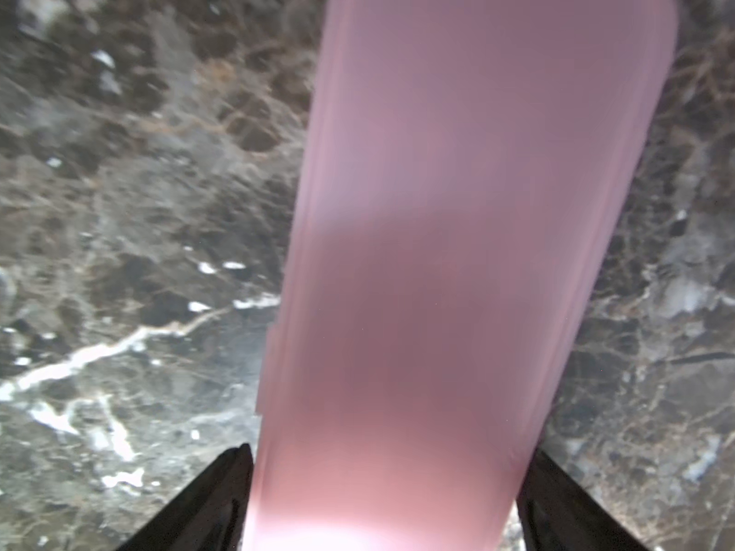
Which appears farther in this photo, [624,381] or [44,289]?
[44,289]

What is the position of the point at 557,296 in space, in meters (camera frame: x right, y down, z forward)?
(0.056, 0.006, 0.088)

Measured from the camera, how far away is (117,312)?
112mm

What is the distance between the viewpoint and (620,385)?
9.1 cm

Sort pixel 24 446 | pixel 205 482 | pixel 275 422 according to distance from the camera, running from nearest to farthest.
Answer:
pixel 205 482, pixel 275 422, pixel 24 446

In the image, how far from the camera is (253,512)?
10.4 centimetres

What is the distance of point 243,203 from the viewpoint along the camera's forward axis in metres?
0.10

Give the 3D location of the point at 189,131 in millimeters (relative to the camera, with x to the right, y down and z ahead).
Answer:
(-54, -41, 98)

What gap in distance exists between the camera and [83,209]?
10.7 centimetres

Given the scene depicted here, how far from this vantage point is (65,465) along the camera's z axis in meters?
0.13

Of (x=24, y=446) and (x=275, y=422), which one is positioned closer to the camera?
(x=275, y=422)

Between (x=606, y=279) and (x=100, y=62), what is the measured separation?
0.16 meters

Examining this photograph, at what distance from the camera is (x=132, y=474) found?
123 mm

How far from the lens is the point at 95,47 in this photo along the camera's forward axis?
98mm

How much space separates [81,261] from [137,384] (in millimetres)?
44

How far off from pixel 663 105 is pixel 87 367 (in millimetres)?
199

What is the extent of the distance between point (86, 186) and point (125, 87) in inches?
1.29
